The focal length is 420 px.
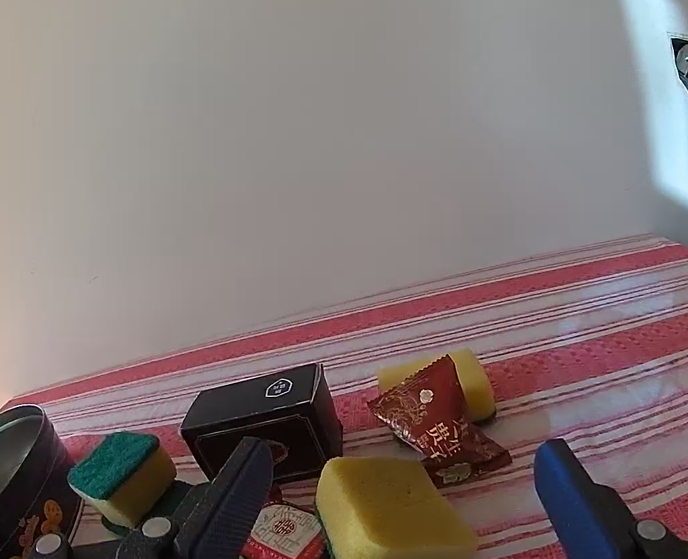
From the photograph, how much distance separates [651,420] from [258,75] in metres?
0.44

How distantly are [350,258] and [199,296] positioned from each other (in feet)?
0.61

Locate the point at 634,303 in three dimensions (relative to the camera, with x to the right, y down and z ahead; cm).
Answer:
(23.2, 1.2, 27.3)

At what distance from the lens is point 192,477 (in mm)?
238

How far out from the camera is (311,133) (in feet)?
1.32

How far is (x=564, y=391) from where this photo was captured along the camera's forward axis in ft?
0.70

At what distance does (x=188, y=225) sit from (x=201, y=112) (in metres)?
0.13

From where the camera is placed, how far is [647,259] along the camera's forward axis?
33.6 cm

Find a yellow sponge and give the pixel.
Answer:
(391, 518)

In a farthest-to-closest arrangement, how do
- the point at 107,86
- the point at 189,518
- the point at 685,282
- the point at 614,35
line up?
the point at 107,86
the point at 614,35
the point at 685,282
the point at 189,518

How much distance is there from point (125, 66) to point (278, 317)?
0.36 m

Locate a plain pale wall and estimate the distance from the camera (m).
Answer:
(330, 105), 0.391 m

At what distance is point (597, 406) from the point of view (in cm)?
18.8

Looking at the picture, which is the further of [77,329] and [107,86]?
[77,329]

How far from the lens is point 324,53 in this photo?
1.222ft

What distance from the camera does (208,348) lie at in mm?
463

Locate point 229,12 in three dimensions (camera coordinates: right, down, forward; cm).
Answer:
(-13.0, -28.6, 36.2)

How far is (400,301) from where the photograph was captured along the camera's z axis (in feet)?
1.40

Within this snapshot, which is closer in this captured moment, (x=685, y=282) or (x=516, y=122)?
(x=685, y=282)
